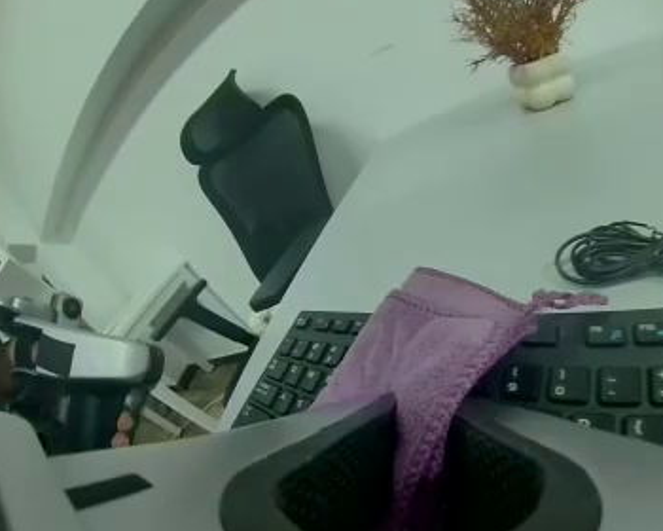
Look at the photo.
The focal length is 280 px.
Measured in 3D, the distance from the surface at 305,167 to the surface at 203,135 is 14.5 in.
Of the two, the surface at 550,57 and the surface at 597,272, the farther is the surface at 550,57.
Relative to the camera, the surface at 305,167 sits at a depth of 30.6 in.
